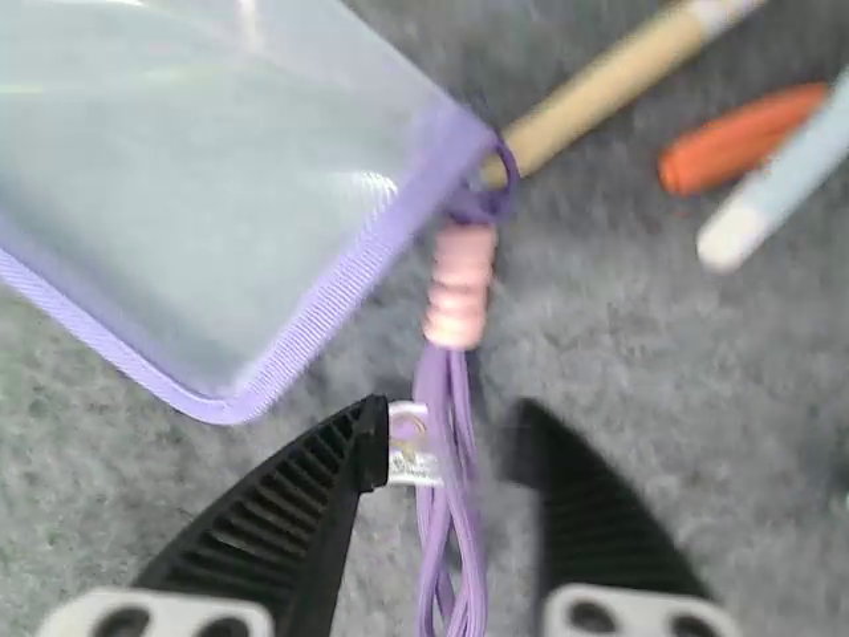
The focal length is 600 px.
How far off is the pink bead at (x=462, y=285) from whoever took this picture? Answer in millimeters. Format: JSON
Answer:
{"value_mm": 167}
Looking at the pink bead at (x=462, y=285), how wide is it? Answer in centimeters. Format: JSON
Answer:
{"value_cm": 1.6}
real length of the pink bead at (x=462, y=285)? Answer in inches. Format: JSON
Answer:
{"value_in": 1.4}
